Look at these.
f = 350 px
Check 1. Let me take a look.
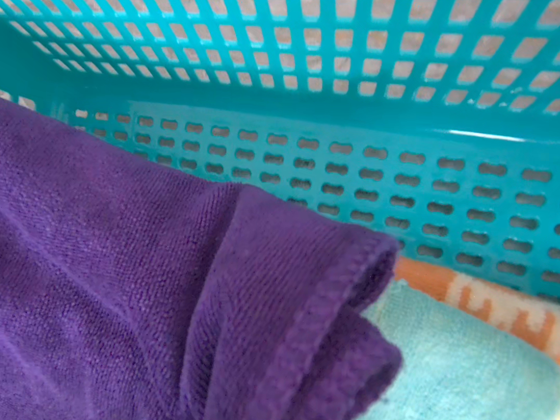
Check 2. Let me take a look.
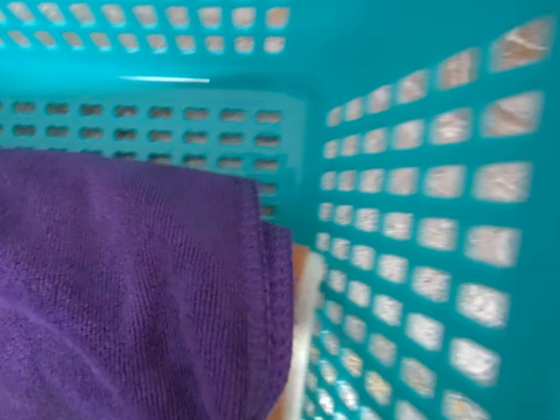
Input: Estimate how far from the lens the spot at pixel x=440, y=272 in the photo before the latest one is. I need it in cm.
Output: around 14.7 cm
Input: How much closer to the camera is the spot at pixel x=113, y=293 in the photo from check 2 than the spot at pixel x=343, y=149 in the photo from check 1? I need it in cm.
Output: 6.3 cm
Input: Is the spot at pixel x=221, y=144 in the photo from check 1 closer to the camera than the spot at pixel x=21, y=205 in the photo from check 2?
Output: no
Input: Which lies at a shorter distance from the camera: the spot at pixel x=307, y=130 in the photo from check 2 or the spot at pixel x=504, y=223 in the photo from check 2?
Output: the spot at pixel x=504, y=223 in the photo from check 2
